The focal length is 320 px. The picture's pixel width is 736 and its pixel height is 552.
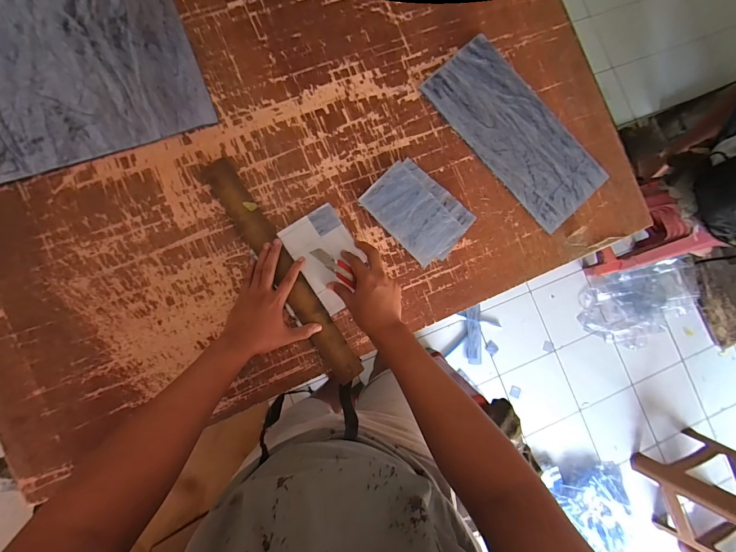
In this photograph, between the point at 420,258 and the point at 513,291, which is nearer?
the point at 420,258

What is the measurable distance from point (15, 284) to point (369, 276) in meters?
0.57

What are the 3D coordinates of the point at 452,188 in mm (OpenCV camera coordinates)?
(159, -165, 614)

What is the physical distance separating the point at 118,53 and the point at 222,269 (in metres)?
0.40

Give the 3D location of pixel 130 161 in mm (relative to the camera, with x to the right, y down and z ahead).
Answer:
(-402, -193, 550)

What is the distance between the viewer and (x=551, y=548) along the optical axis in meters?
0.30

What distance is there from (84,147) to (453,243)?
648 mm

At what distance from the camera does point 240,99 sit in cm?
57.7

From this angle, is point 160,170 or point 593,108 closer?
point 160,170

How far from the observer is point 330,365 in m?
0.57

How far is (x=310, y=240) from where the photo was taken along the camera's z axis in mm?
569

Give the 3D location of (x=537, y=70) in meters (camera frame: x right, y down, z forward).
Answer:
(0.335, -0.407, 0.643)

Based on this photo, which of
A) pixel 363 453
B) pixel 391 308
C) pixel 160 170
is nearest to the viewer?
pixel 363 453

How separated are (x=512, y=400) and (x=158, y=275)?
4.989 ft

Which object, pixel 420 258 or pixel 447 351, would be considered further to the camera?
pixel 447 351

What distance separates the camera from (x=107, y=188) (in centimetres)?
54.3

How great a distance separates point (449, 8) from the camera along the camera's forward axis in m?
0.64

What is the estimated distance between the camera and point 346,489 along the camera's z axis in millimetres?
313

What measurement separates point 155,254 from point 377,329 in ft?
1.29

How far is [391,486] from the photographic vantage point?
341 millimetres

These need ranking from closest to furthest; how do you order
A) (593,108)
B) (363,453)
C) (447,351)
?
1. (363,453)
2. (593,108)
3. (447,351)

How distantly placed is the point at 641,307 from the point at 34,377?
2.19 meters

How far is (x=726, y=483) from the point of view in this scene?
1.58m
